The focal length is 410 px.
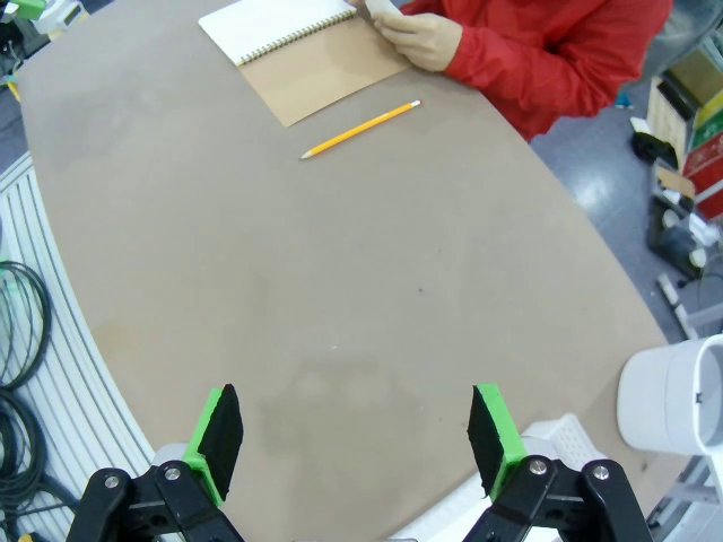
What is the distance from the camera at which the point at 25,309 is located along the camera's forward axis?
1.724ft

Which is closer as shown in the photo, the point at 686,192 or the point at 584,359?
the point at 584,359

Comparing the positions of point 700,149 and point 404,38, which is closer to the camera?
point 404,38

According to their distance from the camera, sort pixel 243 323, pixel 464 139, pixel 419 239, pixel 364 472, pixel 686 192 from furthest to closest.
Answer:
1. pixel 686 192
2. pixel 464 139
3. pixel 419 239
4. pixel 243 323
5. pixel 364 472

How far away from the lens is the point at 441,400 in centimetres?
41.7

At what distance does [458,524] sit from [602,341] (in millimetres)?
281

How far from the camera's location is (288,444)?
0.393 m

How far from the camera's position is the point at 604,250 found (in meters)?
0.481

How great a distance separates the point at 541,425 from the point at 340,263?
0.283 metres

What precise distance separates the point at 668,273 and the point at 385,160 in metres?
1.705

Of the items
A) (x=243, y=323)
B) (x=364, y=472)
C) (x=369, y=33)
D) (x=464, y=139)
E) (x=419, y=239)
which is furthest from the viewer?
(x=369, y=33)

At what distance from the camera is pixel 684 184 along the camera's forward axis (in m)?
1.532

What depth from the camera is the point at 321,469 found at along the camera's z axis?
15.32 inches

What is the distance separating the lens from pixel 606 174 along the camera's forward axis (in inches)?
61.92

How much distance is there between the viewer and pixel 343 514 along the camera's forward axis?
1.241 ft

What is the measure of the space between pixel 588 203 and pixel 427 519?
156.1 cm

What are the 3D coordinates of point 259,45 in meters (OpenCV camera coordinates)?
(-0.148, -0.338, 0.510)

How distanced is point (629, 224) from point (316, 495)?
5.730 feet

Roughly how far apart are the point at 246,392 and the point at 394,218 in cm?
25.2

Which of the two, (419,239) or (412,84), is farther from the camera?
(412,84)

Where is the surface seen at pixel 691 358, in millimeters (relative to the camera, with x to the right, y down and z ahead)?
(343, 81, 321)

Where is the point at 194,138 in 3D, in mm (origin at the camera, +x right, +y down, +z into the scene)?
(-213, -181, 471)

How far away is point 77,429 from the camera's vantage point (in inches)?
19.49
